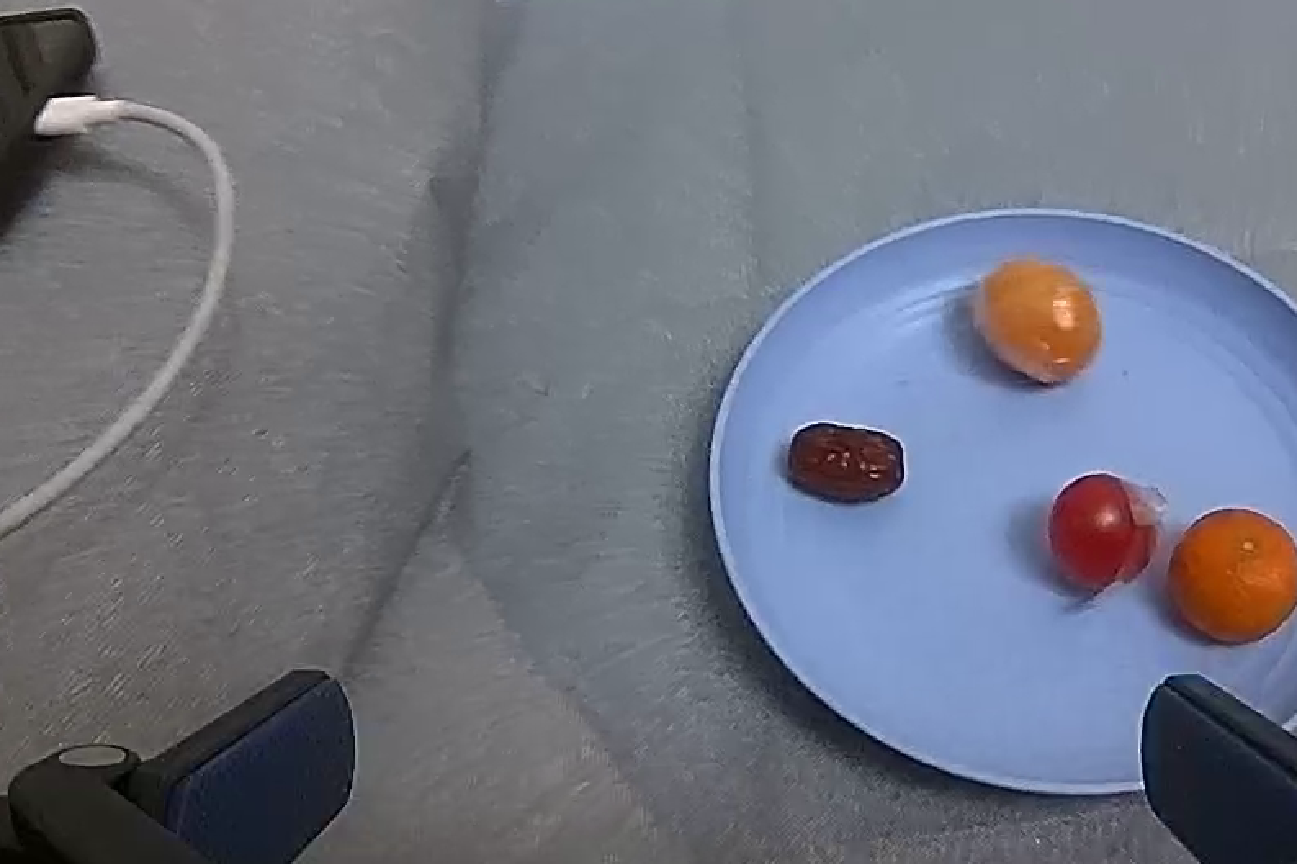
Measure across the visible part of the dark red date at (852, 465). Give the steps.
Real span ≈ 3.4 cm
Opposite edges: (783, 456), (905, 472)
Span in pixels = √((905 - 783)² + (472 - 456)²) = 123 px
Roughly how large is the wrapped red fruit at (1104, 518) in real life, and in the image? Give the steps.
Real span ≈ 3.1 cm
Opposite edges: (1104, 473), (1104, 591)
Span in pixels = 591 - 473 = 118 px
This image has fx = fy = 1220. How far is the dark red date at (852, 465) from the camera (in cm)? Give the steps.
Distance = focal length · real span / span in pixels = 1220 · 3.4 / 123 = 33.7 cm
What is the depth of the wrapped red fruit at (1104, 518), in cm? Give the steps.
Distance = focal length · real span / span in pixels = 1220 · 3.1 / 118 = 32.1 cm
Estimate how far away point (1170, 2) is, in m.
0.490
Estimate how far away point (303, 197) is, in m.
0.287
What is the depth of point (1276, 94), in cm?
45.0
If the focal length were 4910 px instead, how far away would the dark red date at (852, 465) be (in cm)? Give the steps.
Distance = focal length · real span / span in pixels = 4910 · 3.4 / 123 = 135.7 cm
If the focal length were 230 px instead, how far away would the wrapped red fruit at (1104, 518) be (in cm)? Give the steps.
Distance = focal length · real span / span in pixels = 230 · 3.1 / 118 = 6.0 cm
